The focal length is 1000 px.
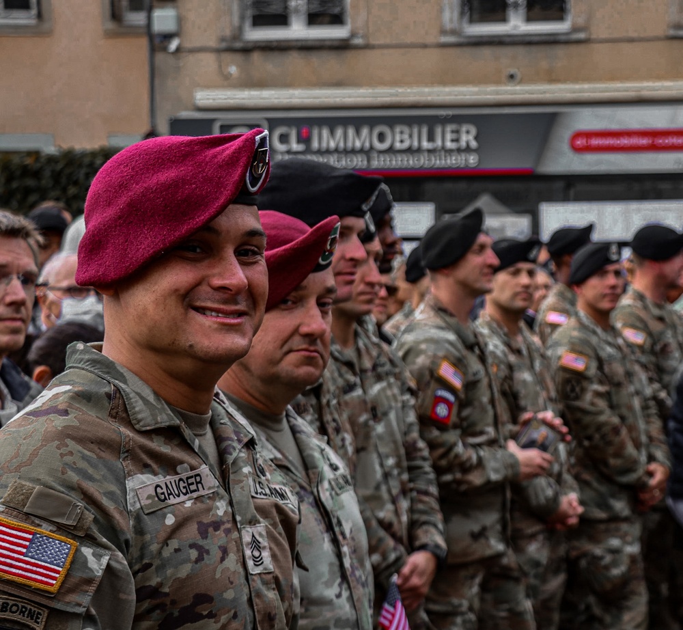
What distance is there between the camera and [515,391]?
17.6ft

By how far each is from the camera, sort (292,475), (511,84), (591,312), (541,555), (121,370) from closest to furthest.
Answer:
(121,370) < (292,475) < (541,555) < (591,312) < (511,84)

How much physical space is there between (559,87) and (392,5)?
2709 mm

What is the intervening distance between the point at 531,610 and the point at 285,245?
2964 millimetres

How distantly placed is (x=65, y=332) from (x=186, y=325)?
1847mm

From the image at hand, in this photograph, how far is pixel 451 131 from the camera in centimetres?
1447

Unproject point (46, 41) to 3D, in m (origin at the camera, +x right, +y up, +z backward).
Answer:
(-4.51, 4.17, -15.29)

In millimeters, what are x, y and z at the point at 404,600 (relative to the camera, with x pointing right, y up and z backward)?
(232, -1048, -3682)

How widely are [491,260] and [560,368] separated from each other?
4.49 ft

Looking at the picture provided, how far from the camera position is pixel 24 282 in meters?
3.50

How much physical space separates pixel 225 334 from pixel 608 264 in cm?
531

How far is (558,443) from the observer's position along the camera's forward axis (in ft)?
17.2

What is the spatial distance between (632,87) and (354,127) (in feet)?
13.1

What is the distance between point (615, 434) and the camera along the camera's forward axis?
19.9 ft

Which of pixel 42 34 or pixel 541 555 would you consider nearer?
pixel 541 555

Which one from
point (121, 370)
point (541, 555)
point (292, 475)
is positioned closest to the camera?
point (121, 370)

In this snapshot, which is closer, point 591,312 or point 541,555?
point 541,555

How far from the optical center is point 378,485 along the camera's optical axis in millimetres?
3660

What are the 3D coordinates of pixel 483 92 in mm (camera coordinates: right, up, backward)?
(2041, 3202, -14430)

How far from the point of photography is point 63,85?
15.3 metres

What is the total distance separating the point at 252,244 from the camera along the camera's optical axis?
194 centimetres

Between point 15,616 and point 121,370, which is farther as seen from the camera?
point 121,370

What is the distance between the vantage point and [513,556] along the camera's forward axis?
4.84m
